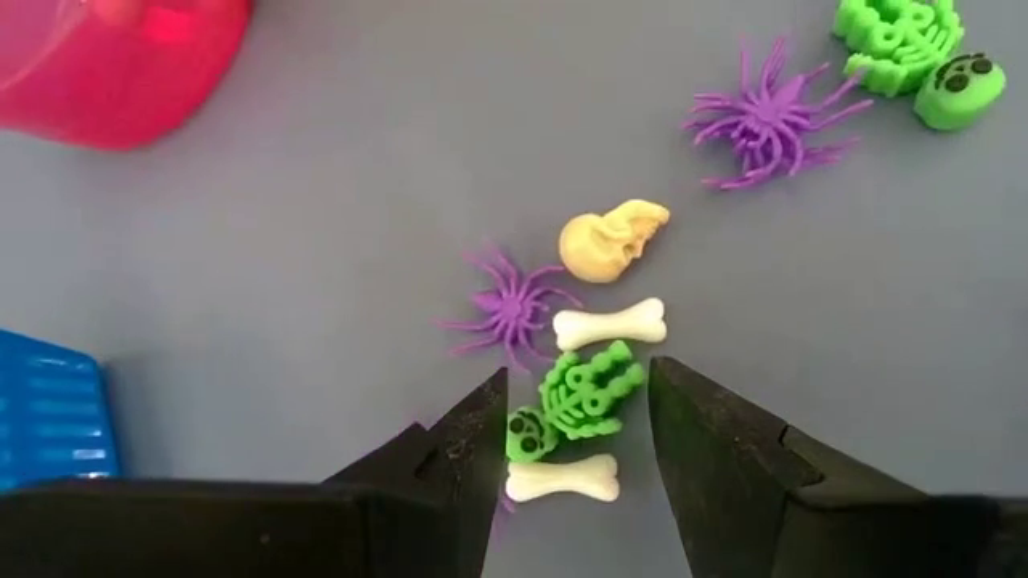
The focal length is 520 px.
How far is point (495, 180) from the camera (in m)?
0.134
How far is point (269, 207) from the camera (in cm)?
15.7
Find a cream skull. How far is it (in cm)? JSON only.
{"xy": [611, 241], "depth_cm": 11.2}
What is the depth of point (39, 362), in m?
0.146
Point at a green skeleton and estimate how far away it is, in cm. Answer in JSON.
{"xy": [554, 421], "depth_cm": 10.9}
